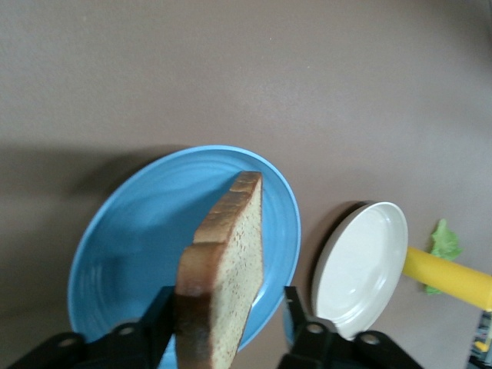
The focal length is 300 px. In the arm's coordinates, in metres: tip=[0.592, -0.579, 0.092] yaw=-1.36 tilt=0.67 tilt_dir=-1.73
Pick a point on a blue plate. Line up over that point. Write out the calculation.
Blue plate: pixel (134, 241)
Going straight down, the gripper lands at: (229, 300)
Gap right in the picture ≈ -0.025 m
Gap up in the picture ≈ 0.004 m
Picture right, in the arm's axes = (cos(yaw), sin(yaw)) = (cos(-1.36), sin(-1.36)) = (0.209, -0.978)
Picture up, in the arm's axes = (-sin(yaw), cos(yaw)) = (0.978, 0.209)
Move = gap right * picture right + gap up * picture up = -0.025 * (0.209, -0.978) + 0.004 * (0.978, 0.209) = (-0.001, 0.025) m
New position = tip + move = (0.592, -0.579) + (-0.001, 0.025) = (0.591, -0.554) m
Length of the move = sqrt((-0.001)^2 + 0.025^2) = 0.025 m
Already lined up (within 0.02 m)? 0.025 >= 0.02, so no
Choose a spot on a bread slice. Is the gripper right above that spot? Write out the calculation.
Bread slice: pixel (219, 280)
Going straight down, the gripper lands at: (229, 300)
Gap right in the picture ≈ -0.012 m
Gap up in the picture ≈ 0.025 m
Picture right, in the arm's axes = (cos(yaw), sin(yaw)) = (cos(-1.36), sin(-1.36)) = (0.209, -0.978)
Picture up, in the arm's axes = (-sin(yaw), cos(yaw)) = (0.978, 0.209)
Move = gap right * picture right + gap up * picture up = -0.012 * (0.209, -0.978) + 0.025 * (0.978, 0.209) = (0.022, 0.017) m
New position = tip + move = (0.592, -0.579) + (0.022, 0.017) = (0.614, -0.562) m
Length of the move = sqrt(0.022^2 + 0.017^2) = 0.028 m
Lined up (within 0.02 m)? 0.028 >= 0.02, so no
